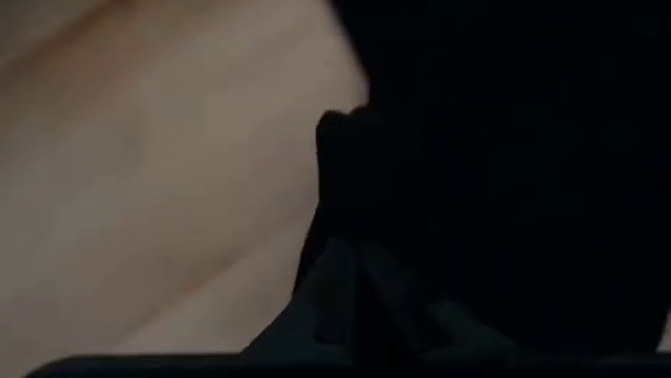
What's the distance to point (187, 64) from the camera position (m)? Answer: Roughly 0.206 m
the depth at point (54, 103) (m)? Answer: Roughly 0.202 m
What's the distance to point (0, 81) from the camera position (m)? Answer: Roughly 0.202 m
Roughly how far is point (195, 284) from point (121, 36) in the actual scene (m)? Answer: Roughly 0.122 m
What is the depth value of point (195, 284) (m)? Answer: Roughly 0.198 m
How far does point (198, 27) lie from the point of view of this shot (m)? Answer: Roughly 0.208 m
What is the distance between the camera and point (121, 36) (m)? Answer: Roughly 0.206 m
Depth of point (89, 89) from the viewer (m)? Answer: Roughly 0.203 m
